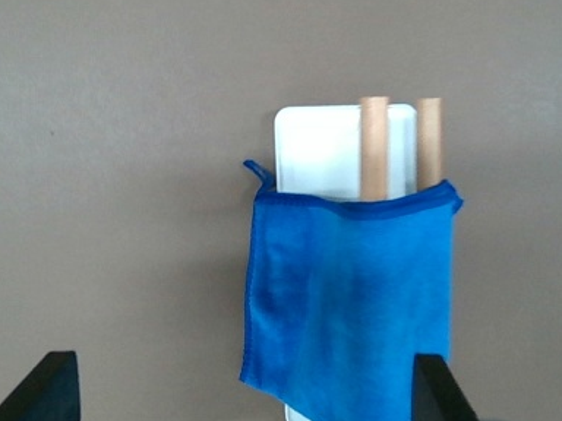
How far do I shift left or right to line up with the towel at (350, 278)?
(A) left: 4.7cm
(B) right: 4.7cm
(B) right: 4.7cm
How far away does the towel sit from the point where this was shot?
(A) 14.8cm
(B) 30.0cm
(B) 30.0cm
